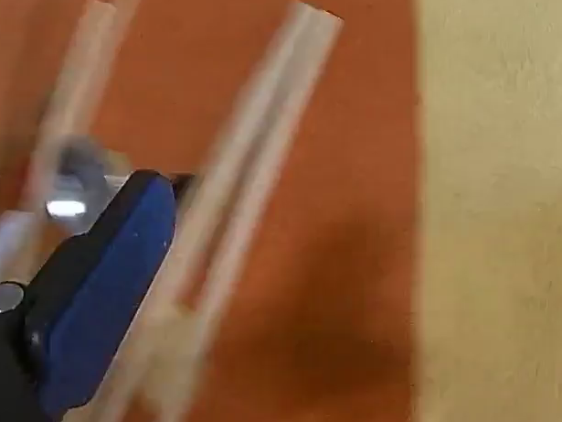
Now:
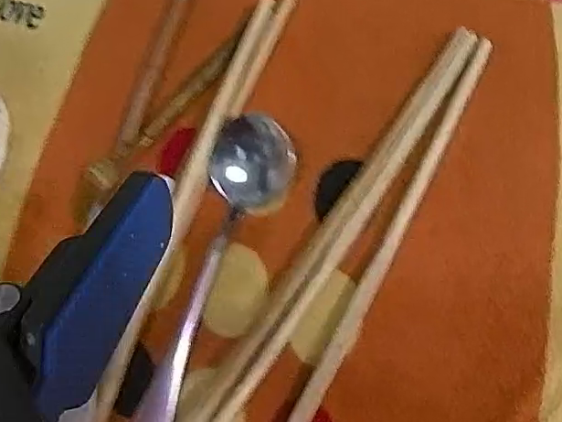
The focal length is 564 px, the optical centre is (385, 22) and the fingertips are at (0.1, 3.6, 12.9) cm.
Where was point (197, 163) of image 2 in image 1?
[43, 196]
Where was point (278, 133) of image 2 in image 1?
[103, 155]
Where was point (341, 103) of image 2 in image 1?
[184, 109]
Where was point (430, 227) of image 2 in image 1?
[276, 242]
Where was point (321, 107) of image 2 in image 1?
[163, 116]
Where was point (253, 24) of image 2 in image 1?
[93, 35]
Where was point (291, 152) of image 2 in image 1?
[120, 174]
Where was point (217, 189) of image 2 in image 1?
[56, 224]
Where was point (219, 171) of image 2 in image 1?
[54, 205]
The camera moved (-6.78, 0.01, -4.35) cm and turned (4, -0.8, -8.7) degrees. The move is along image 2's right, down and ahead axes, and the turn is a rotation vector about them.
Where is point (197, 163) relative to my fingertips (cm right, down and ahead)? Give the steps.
Same point in image 1: (43, 196)
Lens distortion: too large to triangulate
Depth: about 24.2 cm
Right of the camera: about -8.6 cm
Down from the camera: about 6.4 cm
From the fingertips = (right, down, depth) - fingertips = (-8.6, 6.4, 24.2) - (0.1, 3.6, 12.9) = (-8.7, 2.8, 11.3) cm
Is that point where the fingertips would close? no
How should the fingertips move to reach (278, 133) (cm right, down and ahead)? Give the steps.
Same point in image 1: (103, 155)
Lens distortion: too large to triangulate
Depth: about 23.6 cm
Right of the camera: about -4.6 cm
Down from the camera: about 4.8 cm
From the fingertips = (right, down, depth) - fingertips = (-4.6, 4.8, 23.6) - (0.1, 3.6, 12.9) = (-4.7, 1.2, 10.7) cm
Is that point where the fingertips would close? no
